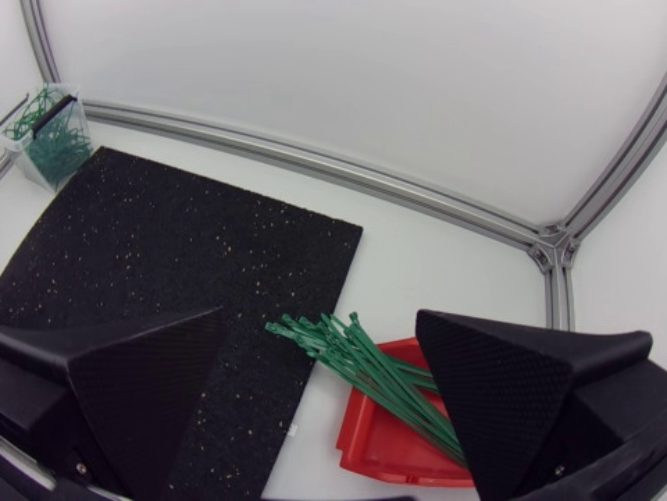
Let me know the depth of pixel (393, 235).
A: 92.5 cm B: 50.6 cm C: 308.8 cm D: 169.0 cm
B
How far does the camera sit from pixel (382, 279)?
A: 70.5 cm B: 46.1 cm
B
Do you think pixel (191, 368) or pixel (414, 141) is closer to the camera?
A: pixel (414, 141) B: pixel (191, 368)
B
